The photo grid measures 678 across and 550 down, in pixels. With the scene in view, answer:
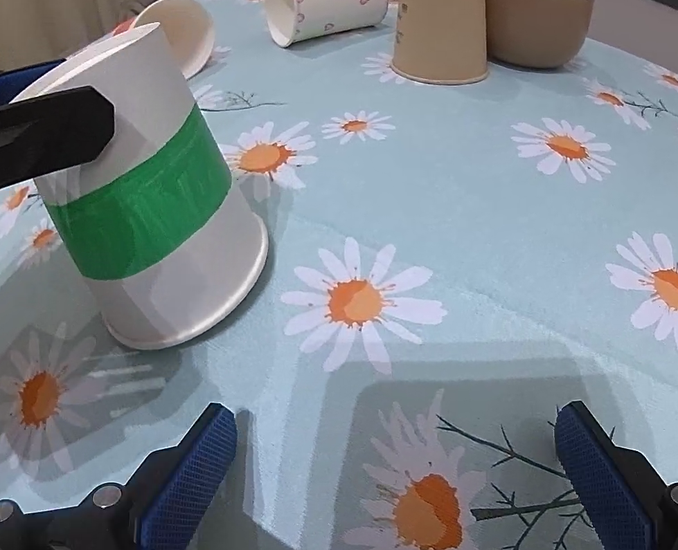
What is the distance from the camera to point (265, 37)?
1.142 ft

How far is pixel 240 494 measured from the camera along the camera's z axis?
0.358ft

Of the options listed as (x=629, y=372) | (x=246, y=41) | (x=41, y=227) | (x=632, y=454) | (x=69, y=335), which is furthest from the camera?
(x=246, y=41)

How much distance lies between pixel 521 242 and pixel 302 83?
18.7cm

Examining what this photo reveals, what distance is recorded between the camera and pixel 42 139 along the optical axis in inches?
3.00

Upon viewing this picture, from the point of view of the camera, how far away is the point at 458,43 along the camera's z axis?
23.3 centimetres

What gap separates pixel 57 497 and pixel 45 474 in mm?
11

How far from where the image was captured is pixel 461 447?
0.11m

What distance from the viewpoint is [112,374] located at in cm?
13.8

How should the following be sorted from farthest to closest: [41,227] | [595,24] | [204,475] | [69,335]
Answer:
1. [595,24]
2. [41,227]
3. [69,335]
4. [204,475]

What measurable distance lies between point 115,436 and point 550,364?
148mm

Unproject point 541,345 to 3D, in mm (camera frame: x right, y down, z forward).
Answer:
(67, 23, 129)

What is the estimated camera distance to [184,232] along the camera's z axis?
12.2 cm

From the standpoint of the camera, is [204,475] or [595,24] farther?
[595,24]

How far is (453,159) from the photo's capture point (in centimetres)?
19.7

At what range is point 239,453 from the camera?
0.384ft

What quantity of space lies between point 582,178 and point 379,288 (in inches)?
4.80

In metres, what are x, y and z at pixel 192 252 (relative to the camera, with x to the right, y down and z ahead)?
(-0.045, -0.007, 0.126)

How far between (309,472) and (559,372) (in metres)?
0.08

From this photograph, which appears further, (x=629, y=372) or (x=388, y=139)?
(x=388, y=139)

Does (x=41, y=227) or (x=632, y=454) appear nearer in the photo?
(x=632, y=454)

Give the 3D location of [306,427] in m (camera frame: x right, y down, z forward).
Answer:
(-0.010, 0.045, 0.121)
